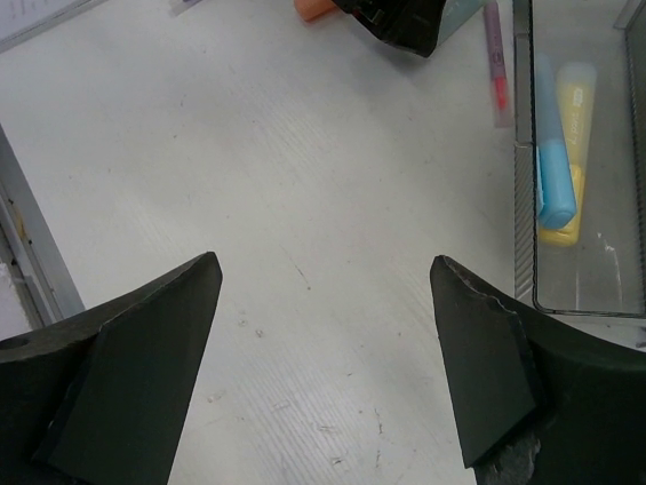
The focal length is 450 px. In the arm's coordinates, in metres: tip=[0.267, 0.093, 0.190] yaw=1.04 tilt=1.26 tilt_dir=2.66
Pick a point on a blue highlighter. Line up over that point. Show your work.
Blue highlighter: at (557, 213)
Where the gripper would land: (369, 331)
Error right in the image ~ 0.110 m
Error up in the image ~ 0.053 m
Image right, in the arm's axes = (cos(yaw), sin(yaw)) = (cos(1.04), sin(1.04)) = (0.506, 0.862)
Image up, in the arm's axes = (-sin(yaw), cos(yaw)) = (-0.862, 0.506)
Move = error right * image right + error up * image up = 0.110 * (0.506, 0.862) + 0.053 * (-0.862, 0.506) = (0.010, 0.122) m
Goal = tip + move = (0.267, 0.093) + (0.010, 0.122) = (0.277, 0.215) m
Distance to move = sqrt(0.010**2 + 0.122**2) = 0.122 m
Lined up already (within 0.02 m)? 0.122 >= 0.02, so no
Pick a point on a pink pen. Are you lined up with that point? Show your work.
Pink pen: at (504, 118)
Where the gripper would land: (369, 331)
Error right in the image ~ 0.108 m
Error up in the image ~ 0.161 m
Image right, in the arm's axes = (cos(yaw), sin(yaw)) = (cos(1.04), sin(1.04)) = (0.506, 0.862)
Image up, in the arm's axes = (-sin(yaw), cos(yaw)) = (-0.862, 0.506)
Move = error right * image right + error up * image up = 0.108 * (0.506, 0.862) + 0.161 * (-0.862, 0.506) = (-0.084, 0.175) m
Goal = tip + move = (0.267, 0.093) + (-0.084, 0.175) = (0.183, 0.268) m
Distance to move = sqrt((-0.084)**2 + 0.175**2) = 0.194 m
Lined up (within 0.02 m)? 0.194 >= 0.02, so no
